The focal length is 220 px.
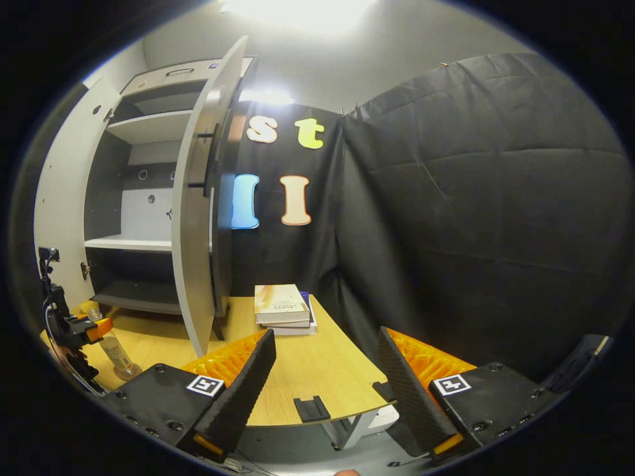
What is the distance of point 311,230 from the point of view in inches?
46.62

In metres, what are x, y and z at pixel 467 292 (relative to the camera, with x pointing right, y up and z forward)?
(0.515, -0.210, 0.567)

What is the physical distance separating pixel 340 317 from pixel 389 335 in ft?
3.964

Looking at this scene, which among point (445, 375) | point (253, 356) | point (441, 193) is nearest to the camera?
point (445, 375)

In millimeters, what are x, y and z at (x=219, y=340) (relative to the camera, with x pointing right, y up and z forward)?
(-330, -381, 566)

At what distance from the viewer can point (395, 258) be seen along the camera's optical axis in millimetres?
865

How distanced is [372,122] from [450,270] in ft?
3.064

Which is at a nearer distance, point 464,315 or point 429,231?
point 464,315

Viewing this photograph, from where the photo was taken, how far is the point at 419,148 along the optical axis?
0.723m

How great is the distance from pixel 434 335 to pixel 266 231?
95.9 centimetres

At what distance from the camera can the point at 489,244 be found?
507 mm

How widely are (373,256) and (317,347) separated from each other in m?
0.569

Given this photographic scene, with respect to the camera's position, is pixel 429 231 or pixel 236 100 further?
pixel 429 231

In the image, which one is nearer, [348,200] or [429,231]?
[429,231]

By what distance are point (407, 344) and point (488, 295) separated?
648 millimetres

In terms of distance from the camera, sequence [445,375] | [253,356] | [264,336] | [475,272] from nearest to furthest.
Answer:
[445,375]
[253,356]
[264,336]
[475,272]

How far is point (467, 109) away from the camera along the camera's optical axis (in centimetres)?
48.7

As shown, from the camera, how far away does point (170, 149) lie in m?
0.590

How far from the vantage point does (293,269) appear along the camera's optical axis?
1.148m

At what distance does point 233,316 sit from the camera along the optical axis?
758 mm

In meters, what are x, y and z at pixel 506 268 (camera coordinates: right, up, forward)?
(0.584, -0.104, 0.452)

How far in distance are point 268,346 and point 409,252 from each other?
788mm

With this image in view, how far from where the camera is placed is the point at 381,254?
942mm
